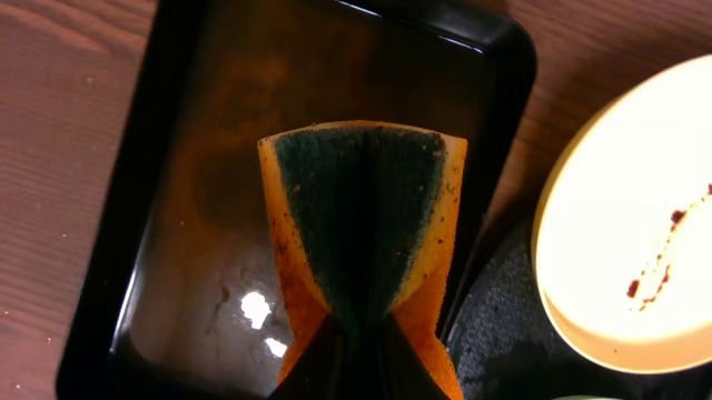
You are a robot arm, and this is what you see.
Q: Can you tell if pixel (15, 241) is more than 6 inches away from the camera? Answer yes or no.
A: Yes.
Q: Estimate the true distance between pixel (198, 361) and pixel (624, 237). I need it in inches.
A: 10.6 inches.
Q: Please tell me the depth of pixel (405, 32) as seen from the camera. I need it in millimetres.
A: 210 millimetres.
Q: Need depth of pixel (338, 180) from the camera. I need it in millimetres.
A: 80 millimetres.
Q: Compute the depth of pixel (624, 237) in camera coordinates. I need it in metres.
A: 0.212 metres.
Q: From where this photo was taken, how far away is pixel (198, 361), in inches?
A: 8.8 inches.
